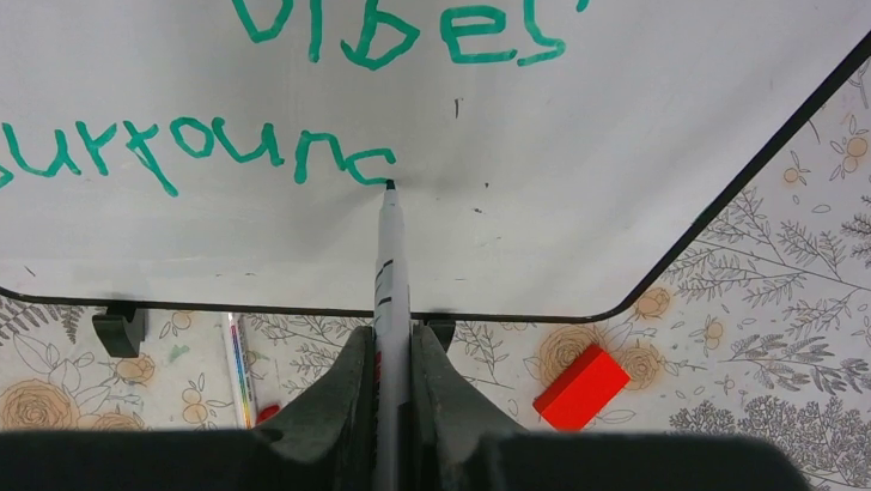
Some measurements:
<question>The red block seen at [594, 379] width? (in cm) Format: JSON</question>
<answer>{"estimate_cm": 2.9}</answer>
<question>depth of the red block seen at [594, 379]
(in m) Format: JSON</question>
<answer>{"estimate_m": 0.285}</answer>
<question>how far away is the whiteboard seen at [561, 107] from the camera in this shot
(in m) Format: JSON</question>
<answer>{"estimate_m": 0.152}</answer>
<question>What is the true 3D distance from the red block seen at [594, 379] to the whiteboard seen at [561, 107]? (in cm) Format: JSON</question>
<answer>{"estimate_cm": 18.1}</answer>
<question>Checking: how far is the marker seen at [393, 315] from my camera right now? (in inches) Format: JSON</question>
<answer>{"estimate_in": 5.2}</answer>
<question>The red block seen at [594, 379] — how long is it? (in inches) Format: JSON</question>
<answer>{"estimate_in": 2.0}</answer>
